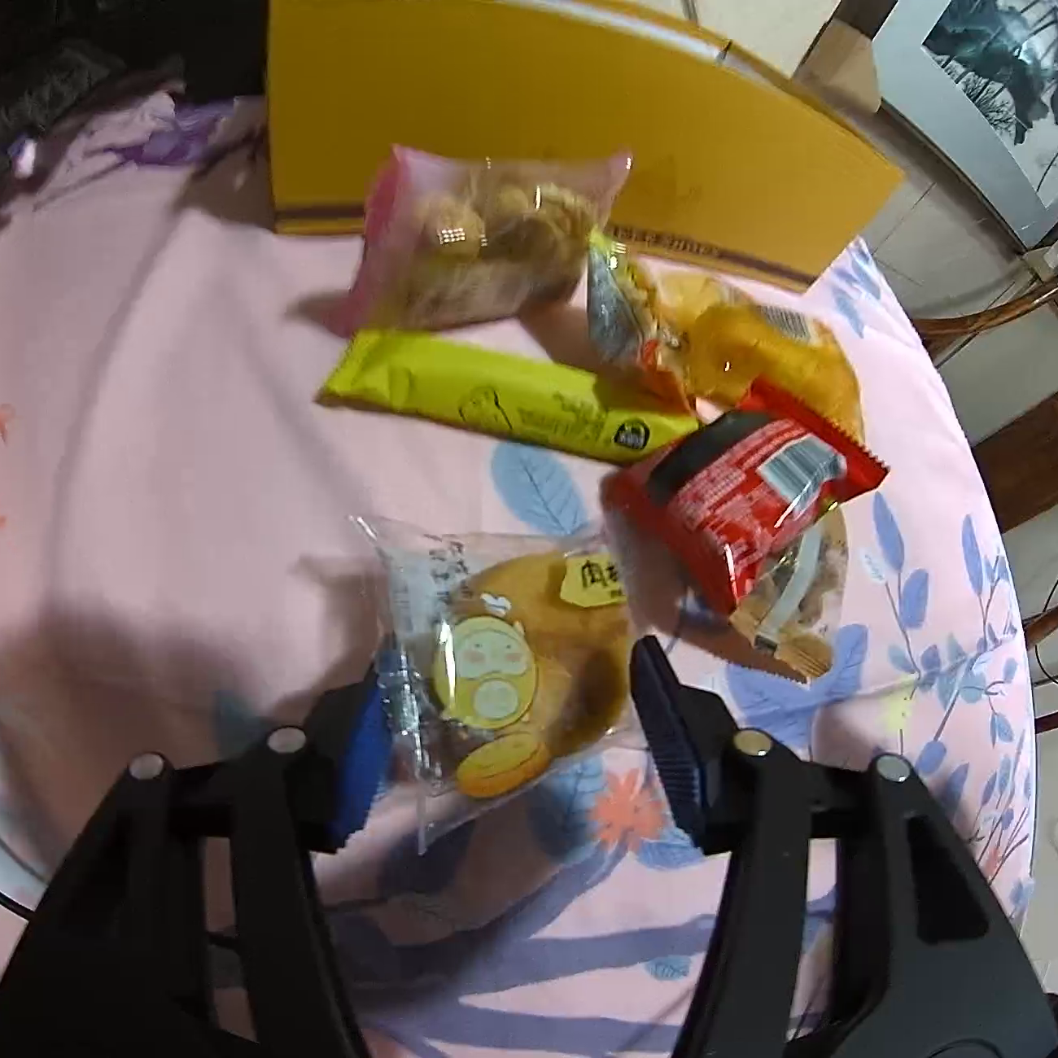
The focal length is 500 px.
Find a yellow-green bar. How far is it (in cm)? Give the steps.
Position in the image: (504, 398)
Edge pixels: (502, 439), (520, 354)
Size in the image = √((520 - 502)² + (439 - 354)²) = 87 px
Physical size ≈ 3.0 cm
Distance = focal length × physical size / size in the image = 500 × 3.0 / 87 = 17.2 cm
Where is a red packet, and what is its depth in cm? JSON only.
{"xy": [741, 496], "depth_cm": 13.6}
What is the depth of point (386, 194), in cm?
12.3
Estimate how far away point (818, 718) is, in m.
0.161
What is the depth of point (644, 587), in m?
0.165
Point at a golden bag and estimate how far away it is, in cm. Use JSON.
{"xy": [773, 343], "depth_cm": 18.2}
